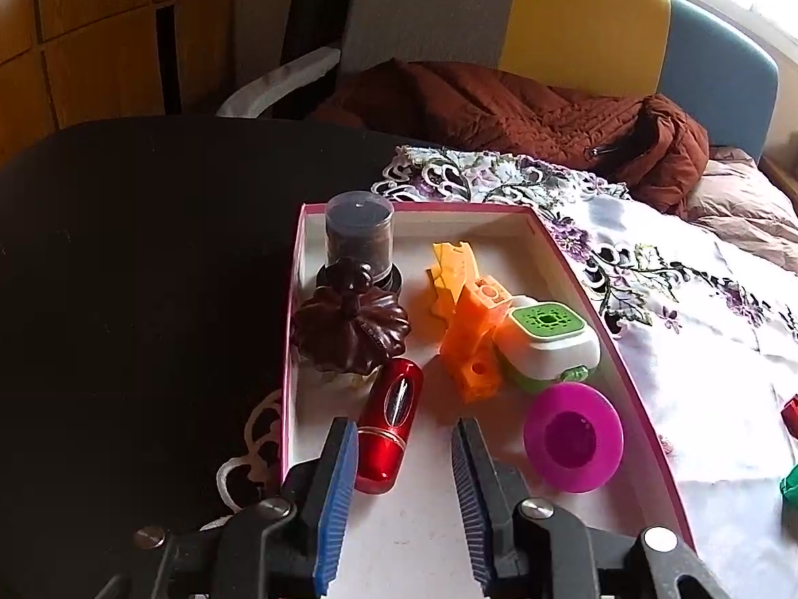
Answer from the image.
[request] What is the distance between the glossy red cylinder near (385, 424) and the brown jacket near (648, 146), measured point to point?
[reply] 27.6 inches
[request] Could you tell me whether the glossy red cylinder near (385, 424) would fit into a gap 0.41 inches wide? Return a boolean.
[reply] false
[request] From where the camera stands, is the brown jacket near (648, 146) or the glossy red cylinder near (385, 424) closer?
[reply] the glossy red cylinder
